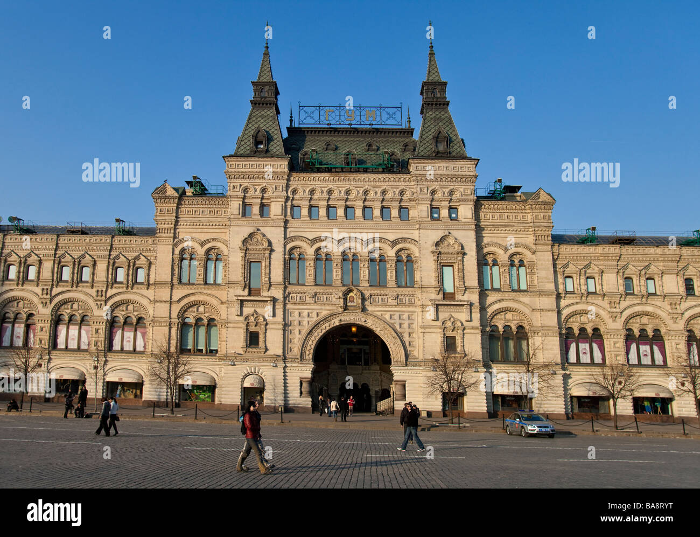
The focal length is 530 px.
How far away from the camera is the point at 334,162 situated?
47.9 metres

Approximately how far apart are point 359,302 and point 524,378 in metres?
14.6

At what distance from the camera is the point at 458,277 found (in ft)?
144

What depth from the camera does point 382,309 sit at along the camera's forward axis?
4359 centimetres

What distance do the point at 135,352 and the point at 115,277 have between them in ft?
22.2

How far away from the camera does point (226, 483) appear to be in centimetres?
1350

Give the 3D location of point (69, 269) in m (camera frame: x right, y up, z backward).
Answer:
(-24.39, -0.05, -45.91)

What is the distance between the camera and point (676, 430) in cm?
3731

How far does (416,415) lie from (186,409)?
2540cm

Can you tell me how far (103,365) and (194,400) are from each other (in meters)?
8.15

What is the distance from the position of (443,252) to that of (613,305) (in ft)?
49.6

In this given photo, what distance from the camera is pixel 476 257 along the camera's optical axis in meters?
44.9

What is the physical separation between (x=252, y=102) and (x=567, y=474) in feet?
141

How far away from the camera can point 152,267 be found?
45312 millimetres

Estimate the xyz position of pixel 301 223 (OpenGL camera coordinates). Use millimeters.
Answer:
(-4152, 3808, -44938)

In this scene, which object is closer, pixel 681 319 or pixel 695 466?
pixel 695 466

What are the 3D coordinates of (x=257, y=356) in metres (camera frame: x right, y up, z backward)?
(-7.48, -7.12, -42.50)

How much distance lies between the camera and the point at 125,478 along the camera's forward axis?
1367 centimetres

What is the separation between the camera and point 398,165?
48344 millimetres
